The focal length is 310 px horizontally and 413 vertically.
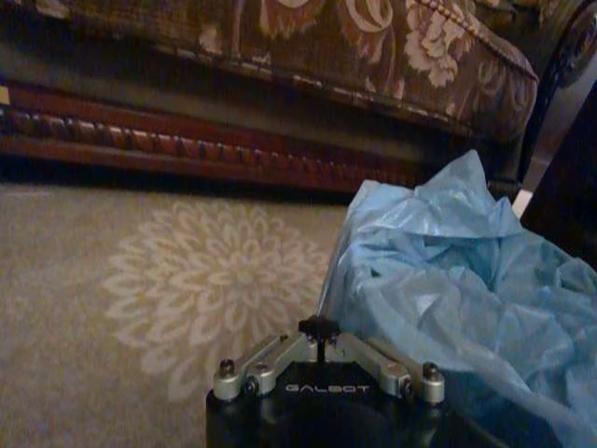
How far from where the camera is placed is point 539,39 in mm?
972

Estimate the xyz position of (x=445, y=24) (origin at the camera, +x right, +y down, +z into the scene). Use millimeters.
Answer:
(313, -333, 666)

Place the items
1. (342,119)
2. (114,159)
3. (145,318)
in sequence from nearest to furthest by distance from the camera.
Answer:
(145,318) < (114,159) < (342,119)

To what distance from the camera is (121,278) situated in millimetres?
478

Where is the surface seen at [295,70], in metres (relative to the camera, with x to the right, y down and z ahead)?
(-0.015, -0.206, 0.533)

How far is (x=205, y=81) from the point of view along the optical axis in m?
0.56

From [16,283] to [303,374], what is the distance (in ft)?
1.58

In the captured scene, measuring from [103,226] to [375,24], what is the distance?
57.6 cm

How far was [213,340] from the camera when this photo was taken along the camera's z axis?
456 millimetres

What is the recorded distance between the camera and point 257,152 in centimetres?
65.5

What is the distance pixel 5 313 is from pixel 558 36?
142.1cm

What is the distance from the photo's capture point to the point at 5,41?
1.385 ft

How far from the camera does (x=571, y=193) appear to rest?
53.2cm

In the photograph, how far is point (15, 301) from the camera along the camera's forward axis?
1.302 feet

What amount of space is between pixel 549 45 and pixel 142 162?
1.21 meters

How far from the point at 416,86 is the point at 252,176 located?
1.283ft

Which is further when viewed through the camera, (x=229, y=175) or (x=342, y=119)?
(x=342, y=119)

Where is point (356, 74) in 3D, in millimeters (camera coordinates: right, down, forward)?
(103, -221, 587)

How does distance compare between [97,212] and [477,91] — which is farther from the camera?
[477,91]

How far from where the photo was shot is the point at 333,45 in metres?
0.55

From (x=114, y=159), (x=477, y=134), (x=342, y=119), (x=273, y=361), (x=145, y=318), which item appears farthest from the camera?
(x=477, y=134)

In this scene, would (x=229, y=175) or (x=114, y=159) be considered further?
(x=229, y=175)

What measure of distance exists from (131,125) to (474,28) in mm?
773
